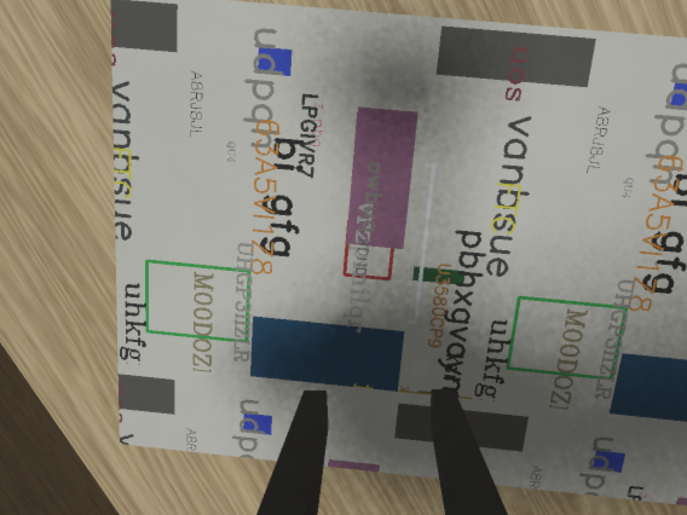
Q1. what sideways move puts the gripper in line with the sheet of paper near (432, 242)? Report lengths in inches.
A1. right: 0.9 inches

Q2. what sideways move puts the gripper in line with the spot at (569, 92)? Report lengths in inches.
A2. right: 3.0 inches

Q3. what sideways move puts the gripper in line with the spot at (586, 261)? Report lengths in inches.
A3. right: 3.6 inches

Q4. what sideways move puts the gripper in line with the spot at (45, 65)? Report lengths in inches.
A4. left: 5.5 inches

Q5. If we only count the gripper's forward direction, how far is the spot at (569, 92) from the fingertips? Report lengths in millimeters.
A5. 82 millimeters

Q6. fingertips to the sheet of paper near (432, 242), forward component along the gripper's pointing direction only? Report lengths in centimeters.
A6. 8.0 centimeters

